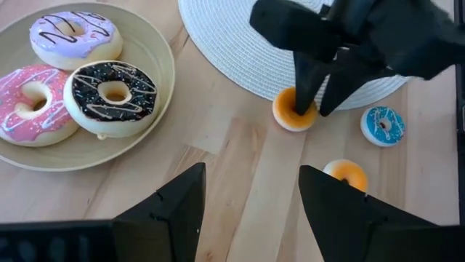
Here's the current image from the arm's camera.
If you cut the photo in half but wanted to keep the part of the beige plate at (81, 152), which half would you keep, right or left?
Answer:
left
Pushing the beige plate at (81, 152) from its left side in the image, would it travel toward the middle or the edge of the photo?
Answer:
the middle
